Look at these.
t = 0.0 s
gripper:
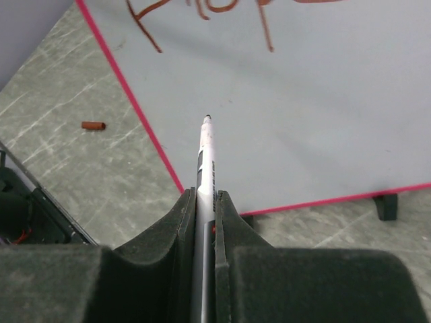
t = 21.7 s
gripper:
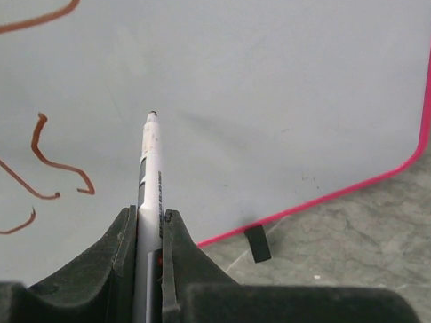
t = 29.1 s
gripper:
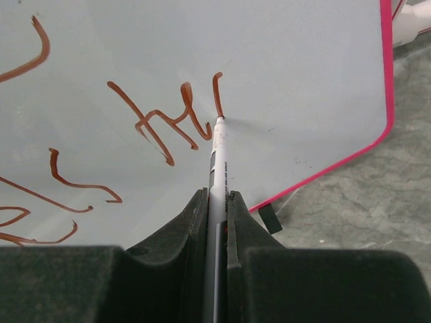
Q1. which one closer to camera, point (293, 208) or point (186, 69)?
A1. Point (186, 69).

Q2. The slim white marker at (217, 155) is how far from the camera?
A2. 157 mm.

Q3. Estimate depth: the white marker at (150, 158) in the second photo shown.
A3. 157 mm.

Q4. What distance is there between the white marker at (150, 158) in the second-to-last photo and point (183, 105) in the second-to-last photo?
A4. 55 mm.

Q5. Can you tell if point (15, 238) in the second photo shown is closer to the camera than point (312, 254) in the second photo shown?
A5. Yep.

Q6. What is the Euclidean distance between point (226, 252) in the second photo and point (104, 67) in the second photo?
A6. 196 mm.

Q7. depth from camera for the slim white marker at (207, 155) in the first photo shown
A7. 158 mm.

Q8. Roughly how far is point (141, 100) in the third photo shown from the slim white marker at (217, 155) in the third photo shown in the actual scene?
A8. 50 mm.

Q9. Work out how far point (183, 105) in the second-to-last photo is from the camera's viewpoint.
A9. 203 mm.

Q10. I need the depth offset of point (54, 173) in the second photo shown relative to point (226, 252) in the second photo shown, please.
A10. -107 mm.

